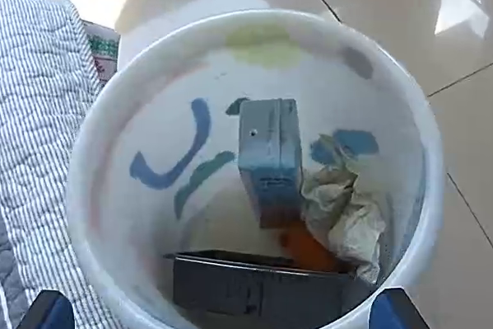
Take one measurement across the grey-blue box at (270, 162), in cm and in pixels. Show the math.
Real size ≈ 3.8 cm
Opposite edges: (237, 164), (300, 162)
Apparent size = √((300 - 237)² + (164 - 162)²) = 63 px
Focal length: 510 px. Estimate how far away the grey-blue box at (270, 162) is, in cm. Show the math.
Distance from the camera = focal length · real size / apparent size = 510 · 3.8 / 63 = 30.8 cm
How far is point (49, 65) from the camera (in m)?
0.368
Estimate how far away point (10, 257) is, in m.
0.290
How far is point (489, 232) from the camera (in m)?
0.496
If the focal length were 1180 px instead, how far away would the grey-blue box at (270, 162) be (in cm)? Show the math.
Distance from the camera = focal length · real size / apparent size = 1180 · 3.8 / 63 = 71.2 cm
